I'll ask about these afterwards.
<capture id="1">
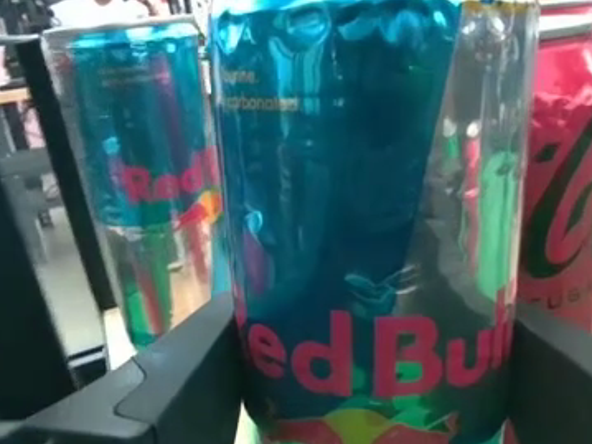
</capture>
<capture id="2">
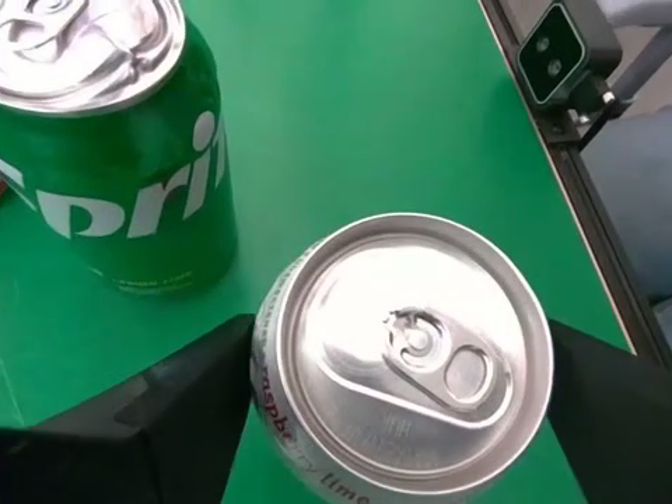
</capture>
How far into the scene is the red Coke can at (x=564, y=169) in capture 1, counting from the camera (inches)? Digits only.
4.4
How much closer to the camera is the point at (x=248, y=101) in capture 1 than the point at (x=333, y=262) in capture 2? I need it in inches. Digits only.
0.8
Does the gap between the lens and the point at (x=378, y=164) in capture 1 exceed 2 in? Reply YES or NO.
YES
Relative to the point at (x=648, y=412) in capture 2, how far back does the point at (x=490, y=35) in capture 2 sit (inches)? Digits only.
9.3
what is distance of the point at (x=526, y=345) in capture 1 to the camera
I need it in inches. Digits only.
3.3
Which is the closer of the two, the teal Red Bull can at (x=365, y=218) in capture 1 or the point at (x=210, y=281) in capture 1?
teal Red Bull can at (x=365, y=218) in capture 1
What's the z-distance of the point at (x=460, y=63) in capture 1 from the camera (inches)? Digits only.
2.5
